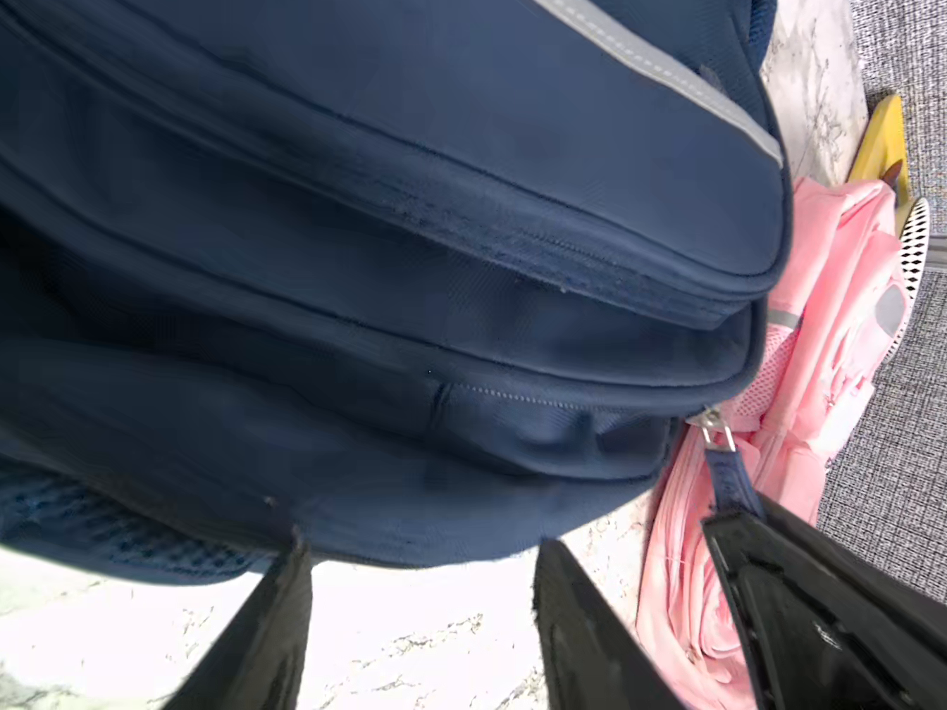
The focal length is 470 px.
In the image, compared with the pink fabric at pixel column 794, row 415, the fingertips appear lower.
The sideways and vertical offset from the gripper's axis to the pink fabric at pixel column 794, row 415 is 265 millimeters right and 131 millimeters down.
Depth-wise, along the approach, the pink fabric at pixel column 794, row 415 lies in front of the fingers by 191 millimeters.
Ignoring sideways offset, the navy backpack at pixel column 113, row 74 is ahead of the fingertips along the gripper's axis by 20 millimeters.
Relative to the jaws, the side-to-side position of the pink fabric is 265 millimeters right.
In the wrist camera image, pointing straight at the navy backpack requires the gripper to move up.
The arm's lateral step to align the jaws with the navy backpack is 47 millimeters left.
